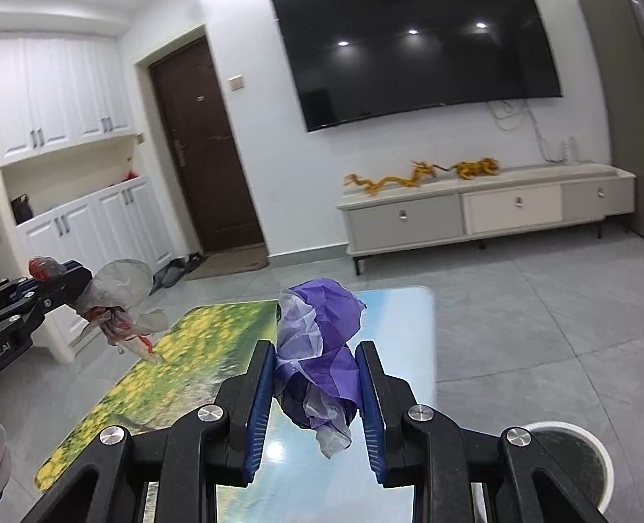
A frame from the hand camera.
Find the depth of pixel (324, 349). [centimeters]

Estimated at 11 cm.

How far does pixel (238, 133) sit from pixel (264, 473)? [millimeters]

Somewhere around 2010 mm.

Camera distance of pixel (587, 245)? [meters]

Pixel (587, 245) sits about 1.41 m away.

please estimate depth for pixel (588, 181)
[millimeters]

Roughly 1329 mm.

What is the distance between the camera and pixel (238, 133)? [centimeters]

Close to 195 cm.

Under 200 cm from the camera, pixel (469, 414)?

Yep

